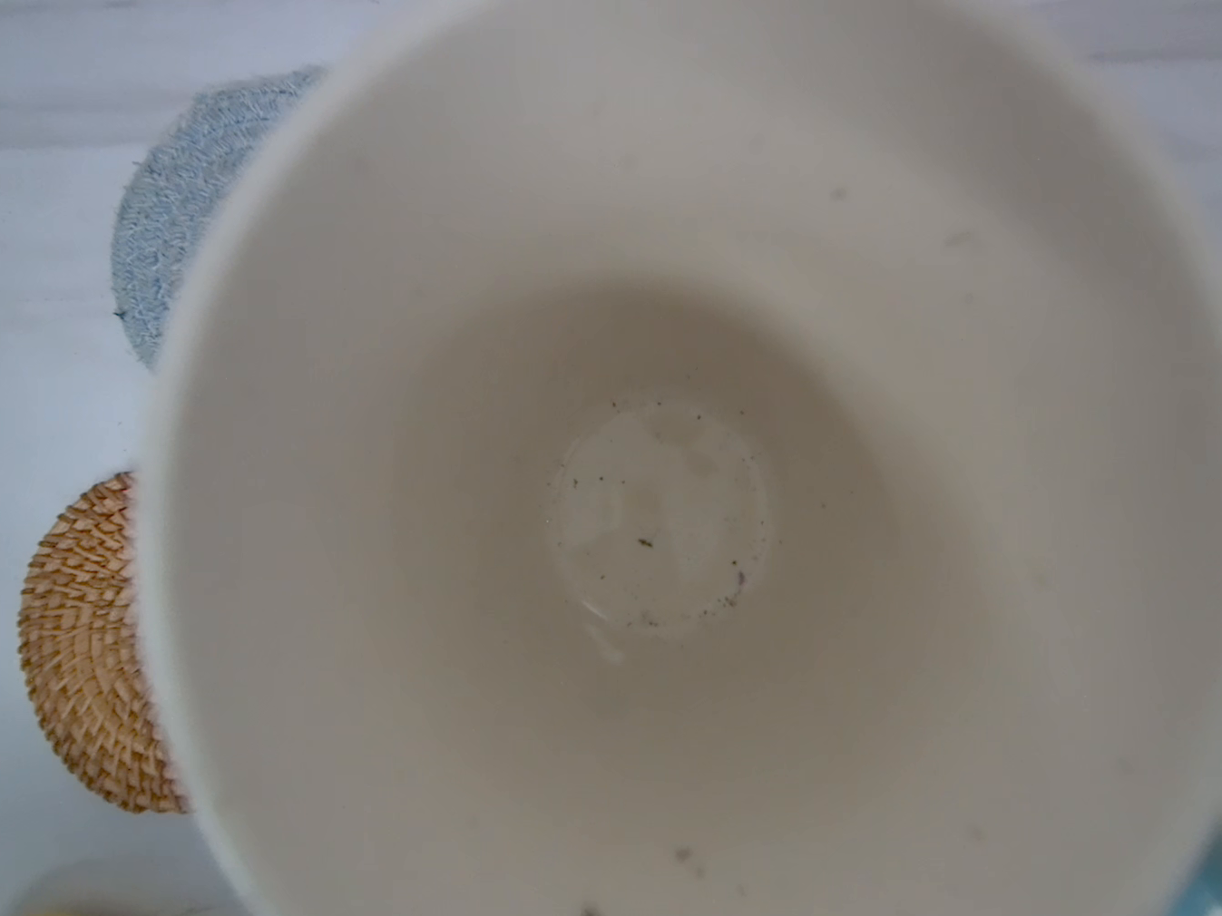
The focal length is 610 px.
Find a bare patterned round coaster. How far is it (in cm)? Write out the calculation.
Position in the image: (75, 614)
Edges: (66, 510), (116, 805)
Size in pixels = √((116 − 66)² + (805 − 510)²) = 299 px
Real size ≈ 9.3 cm
Depth = focal length × real size / size in pixels = 610 × 9.3 / 299 = 19.0 cm
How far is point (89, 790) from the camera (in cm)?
20.4
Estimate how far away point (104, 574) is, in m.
0.20
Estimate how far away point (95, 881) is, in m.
0.20
